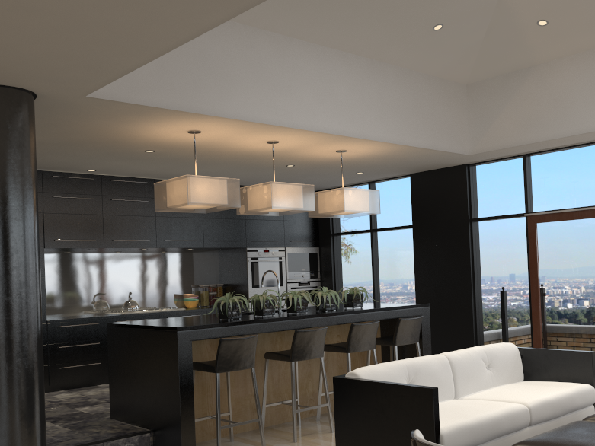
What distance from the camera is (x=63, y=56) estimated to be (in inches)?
155

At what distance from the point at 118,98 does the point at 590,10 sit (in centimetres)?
430

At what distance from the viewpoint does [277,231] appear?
989 cm

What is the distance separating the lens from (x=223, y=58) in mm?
5599

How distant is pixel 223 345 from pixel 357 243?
503 centimetres

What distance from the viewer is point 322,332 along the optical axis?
5.91 m

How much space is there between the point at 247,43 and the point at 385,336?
3280 millimetres

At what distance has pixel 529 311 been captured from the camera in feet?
25.9

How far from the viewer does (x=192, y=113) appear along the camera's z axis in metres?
5.38

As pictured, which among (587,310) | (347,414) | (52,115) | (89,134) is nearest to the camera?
(347,414)

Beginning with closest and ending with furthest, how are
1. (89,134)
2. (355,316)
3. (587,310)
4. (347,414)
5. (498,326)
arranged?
(347,414) < (89,134) < (355,316) < (587,310) < (498,326)

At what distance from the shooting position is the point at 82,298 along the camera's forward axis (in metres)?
8.51

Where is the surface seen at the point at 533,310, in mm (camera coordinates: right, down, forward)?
(2731, 1011, 7752)

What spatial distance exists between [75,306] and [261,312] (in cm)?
352

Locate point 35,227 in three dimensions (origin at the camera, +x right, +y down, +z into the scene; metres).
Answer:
(-1.77, 0.03, 4.52)

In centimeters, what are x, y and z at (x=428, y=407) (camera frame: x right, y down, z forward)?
(75, 106, 379)

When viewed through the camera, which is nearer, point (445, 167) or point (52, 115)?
point (52, 115)

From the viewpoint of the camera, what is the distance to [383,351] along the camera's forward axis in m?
7.40

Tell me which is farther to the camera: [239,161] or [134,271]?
[134,271]

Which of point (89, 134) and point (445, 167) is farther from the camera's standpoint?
point (445, 167)

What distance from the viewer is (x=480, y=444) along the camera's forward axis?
13.2 feet

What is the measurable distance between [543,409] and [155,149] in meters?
4.30

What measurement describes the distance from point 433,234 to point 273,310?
349 centimetres
